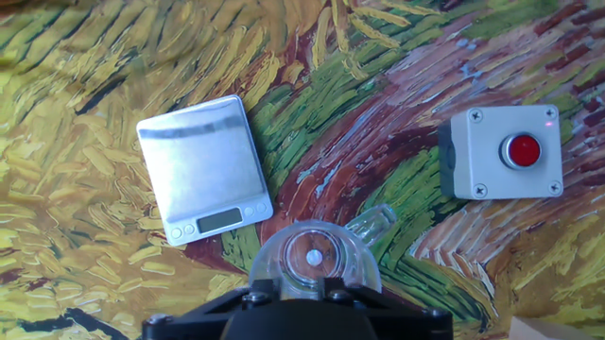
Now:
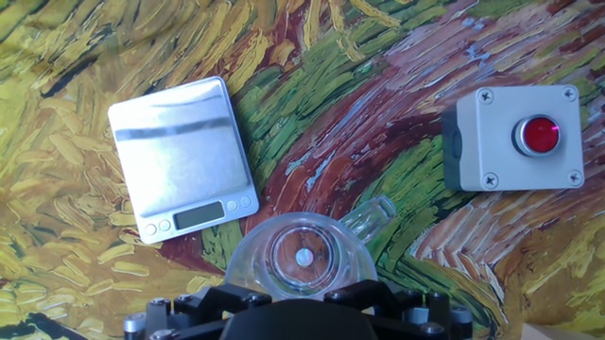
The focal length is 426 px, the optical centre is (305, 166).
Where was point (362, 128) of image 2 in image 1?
[366, 141]
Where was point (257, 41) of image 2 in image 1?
[270, 61]
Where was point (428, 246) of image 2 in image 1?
[426, 247]
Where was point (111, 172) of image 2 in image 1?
[139, 181]
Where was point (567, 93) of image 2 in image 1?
[549, 113]
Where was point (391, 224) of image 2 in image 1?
[393, 228]
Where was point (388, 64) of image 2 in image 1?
[389, 82]
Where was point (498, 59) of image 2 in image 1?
[489, 77]
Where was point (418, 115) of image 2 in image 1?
[416, 128]
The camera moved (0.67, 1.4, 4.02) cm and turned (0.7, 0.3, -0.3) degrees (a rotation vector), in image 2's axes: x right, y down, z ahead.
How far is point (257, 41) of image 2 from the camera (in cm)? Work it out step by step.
Match in image 1: (270, 61)
Lens distortion: small
With the camera's turn undone = (270, 61) rotated by (-0.7, -0.3, 0.3) degrees = (268, 66)
Disparity in y = 66 - 41 = 25 px
Pixels from centre = 66 - 166 = -100 px
Depth = (focal length * move down - pixels from centre * move ahead) / disparity = (426 * 1.4 - (-100) * 4.02) / 25 = (596.4 - (-402)) / 25 = 998.4 / 25 = 39.9 cm
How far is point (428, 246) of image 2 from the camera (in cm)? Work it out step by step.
Match in image 1: (426, 247)
Lens distortion: small
With the camera's turn undone = (426, 247) rotated by (-0.7, -0.3, 0.3) degrees = (423, 253)
Disparity in y = 253 - 246 = 7 px, too small to triangulate
Depth ≈ 37.9 cm
